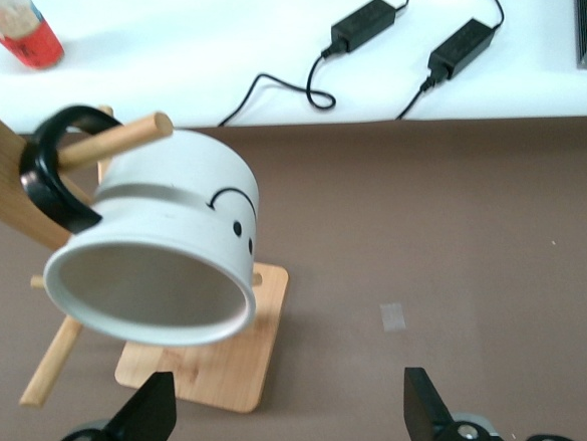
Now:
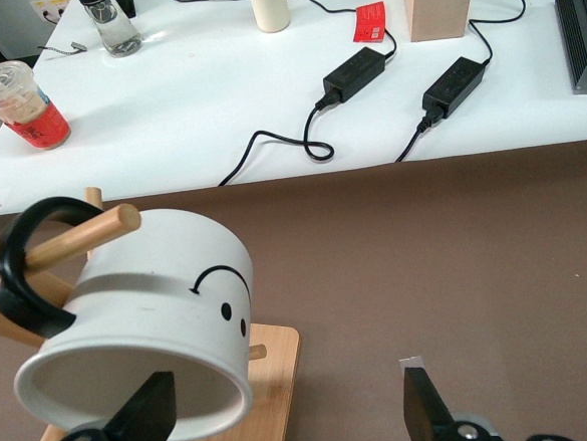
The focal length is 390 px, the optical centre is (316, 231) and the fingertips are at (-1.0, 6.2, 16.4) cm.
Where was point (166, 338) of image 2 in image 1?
[185, 241]
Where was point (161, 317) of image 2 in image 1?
[180, 224]
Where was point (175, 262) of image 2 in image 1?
[193, 179]
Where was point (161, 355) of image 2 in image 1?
[179, 256]
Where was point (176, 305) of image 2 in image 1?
[193, 216]
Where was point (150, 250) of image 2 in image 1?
[169, 165]
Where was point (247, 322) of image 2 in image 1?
[253, 242]
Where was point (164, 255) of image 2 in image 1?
[182, 171]
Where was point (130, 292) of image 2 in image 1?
[153, 200]
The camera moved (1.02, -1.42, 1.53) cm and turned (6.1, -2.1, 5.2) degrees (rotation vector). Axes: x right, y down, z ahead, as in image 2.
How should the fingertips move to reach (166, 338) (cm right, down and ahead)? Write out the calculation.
Same point in image 1: (185, 241)
Lens distortion: small
Without the rotation = (185, 241) rotated by (-6.1, 2.1, -5.2) degrees = (203, 294)
Parallax in y = 294 - 338 = -44 px
Pixels from centre = 294 - 231 = 63 px
Depth = (focal length * move down - pixels from centre * move ahead) / parallax = (390 * (-1.42) - 63 * 1.53) / (-44) = (-553.8 - 96.39) / (-44) = -650.19 / (-44) = 14.8 cm
Right of the camera = (x - centre x) * depth / focal length = (166 - 316) * 14.8 / 390 = -5.7 cm
Down from the camera = (y - centre y) * depth / focal length = (338 - 231) * 14.8 / 390 = 4.1 cm
From the fingertips = (right, down, depth) - fingertips = (-5.7, 4.1, 14.8) - (-1.0, 6.2, 16.4) = (-4.7, -2.1, -1.6) cm
Between the fingers? no
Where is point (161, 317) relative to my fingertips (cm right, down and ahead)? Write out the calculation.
Same point in image 1: (180, 224)
Lens distortion: small
Without the rotation = (180, 224) rotated by (-6.1, 2.1, -5.2) degrees = (197, 277)
Parallax in y = 277 - 317 = -40 px
Pixels from centre = 277 - 231 = 46 px
Depth = (focal length * move down - pixels from centre * move ahead) / parallax = (390 * (-1.42) - 46 * 1.53) / (-40) = (-553.8 - 70.38) / (-40) = -624.18 / (-40) = 15.6 cm
Right of the camera = (x - centre x) * depth / focal length = (161 - 316) * 15.6 / 390 = -6.2 cm
Down from the camera = (y - centre y) * depth / focal length = (317 - 231) * 15.6 / 390 = 3.4 cm
From the fingertips = (right, down, depth) - fingertips = (-6.2, 3.4, 15.6) - (-1.0, 6.2, 16.4) = (-5.2, -2.8, -0.8) cm
Between the fingers? no
